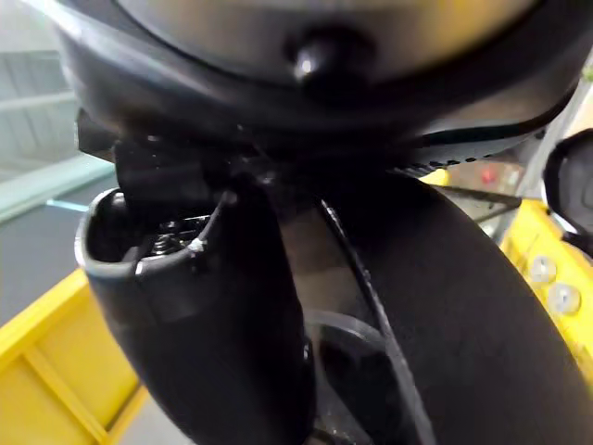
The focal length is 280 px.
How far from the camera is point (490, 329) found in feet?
0.210

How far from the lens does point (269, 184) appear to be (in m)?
0.072

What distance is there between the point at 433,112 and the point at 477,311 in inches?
1.85

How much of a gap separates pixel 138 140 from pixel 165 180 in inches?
0.43

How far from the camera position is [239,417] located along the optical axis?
0.068m

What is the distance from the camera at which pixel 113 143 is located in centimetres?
6.9

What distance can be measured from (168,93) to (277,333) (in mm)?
56

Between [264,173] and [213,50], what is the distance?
1.07 inches

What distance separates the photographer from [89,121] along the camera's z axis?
76 millimetres

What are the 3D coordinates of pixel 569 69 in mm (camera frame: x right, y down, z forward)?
(59, -34, 60)

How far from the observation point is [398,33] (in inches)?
1.96

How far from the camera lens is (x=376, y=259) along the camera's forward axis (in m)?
0.067

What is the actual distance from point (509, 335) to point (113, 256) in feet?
0.297

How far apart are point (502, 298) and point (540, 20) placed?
0.195 ft

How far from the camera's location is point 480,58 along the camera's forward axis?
0.182 ft

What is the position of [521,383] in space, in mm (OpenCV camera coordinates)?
(48, 34, 60)

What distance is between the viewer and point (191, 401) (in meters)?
0.064

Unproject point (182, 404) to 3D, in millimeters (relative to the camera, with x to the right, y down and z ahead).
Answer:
(-27, 41, 64)
